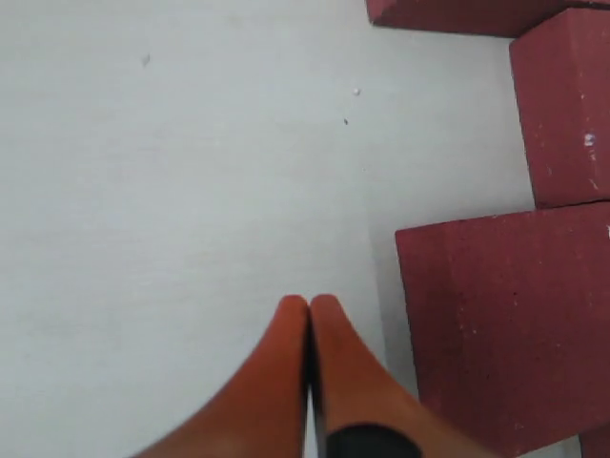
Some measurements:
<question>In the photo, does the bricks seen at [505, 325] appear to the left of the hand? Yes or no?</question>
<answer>No</answer>
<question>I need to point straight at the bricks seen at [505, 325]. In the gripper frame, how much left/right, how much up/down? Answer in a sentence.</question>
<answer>The sideways and vertical offset from the gripper's axis to the bricks seen at [505, 325] is 4.0 in to the right and 2.7 in down.</answer>
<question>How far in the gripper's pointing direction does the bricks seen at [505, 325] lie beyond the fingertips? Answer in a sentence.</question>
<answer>In the gripper's forward direction, the gap from the tips to the bricks seen at [505, 325] measures 4.1 in.</answer>
